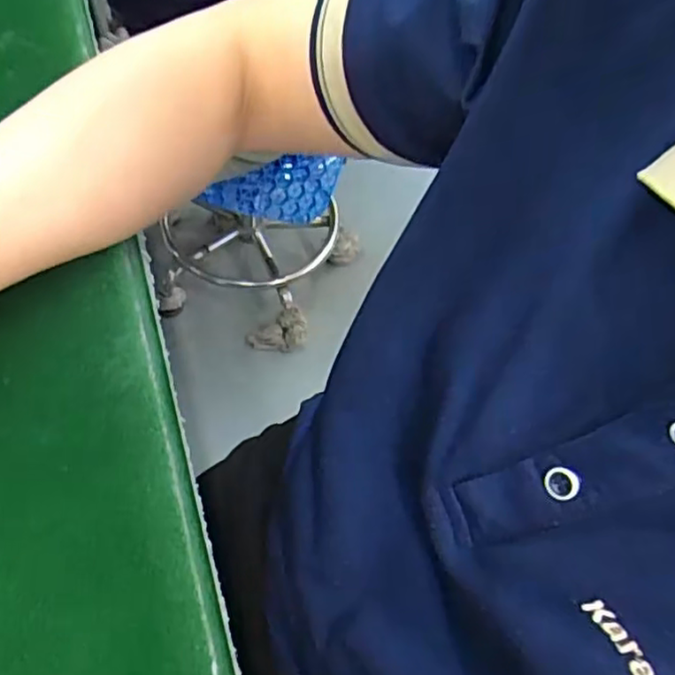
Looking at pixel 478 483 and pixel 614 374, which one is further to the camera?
pixel 478 483

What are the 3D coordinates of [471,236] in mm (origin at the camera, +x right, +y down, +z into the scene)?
(51, -39, 271)

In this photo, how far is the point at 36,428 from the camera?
25.0 centimetres

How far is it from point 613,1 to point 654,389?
128mm

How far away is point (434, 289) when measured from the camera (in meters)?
0.29

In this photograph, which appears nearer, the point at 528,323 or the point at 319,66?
the point at 528,323

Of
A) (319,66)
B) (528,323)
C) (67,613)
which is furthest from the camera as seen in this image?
(319,66)

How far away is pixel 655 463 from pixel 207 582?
15.8 centimetres

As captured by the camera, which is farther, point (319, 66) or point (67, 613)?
point (319, 66)

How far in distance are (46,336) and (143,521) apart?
0.318 ft

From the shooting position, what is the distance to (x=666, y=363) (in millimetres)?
219

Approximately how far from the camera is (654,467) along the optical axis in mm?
220

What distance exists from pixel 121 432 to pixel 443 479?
0.14m

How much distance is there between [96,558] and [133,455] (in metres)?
0.04

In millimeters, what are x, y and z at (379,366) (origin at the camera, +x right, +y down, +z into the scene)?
(18, 15, 317)

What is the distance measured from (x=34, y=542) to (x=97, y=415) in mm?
57

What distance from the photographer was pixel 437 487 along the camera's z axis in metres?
0.29

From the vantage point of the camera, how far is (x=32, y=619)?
8.37 inches

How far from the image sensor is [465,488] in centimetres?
27.8

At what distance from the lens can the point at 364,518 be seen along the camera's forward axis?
0.33m

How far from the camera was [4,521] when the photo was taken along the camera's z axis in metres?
0.23

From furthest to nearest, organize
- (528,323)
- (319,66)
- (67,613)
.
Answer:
(319,66) > (528,323) > (67,613)

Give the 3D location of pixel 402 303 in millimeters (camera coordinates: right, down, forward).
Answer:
(27, -14, 298)
